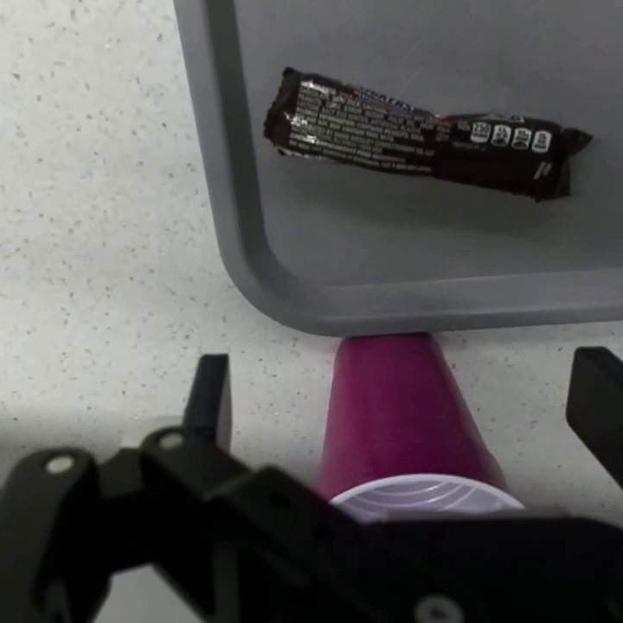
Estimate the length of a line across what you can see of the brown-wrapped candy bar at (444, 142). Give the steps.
Actual size ≈ 12.3 cm
Edge pixels: (270, 107), (569, 168)
Size in the image = √((569 − 270)² + (168 − 107)²) = 305 px
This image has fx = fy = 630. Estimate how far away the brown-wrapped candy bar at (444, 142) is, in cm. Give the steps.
Depth = focal length × actual size / size in the image = 630 × 12.3 / 305 = 25.4 cm
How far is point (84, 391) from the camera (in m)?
0.36
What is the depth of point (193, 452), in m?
0.11
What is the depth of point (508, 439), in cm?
37.5
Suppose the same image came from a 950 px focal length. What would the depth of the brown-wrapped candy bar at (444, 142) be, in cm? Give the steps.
Depth = focal length × actual size / size in the image = 950 × 12.3 / 305 = 38.3 cm
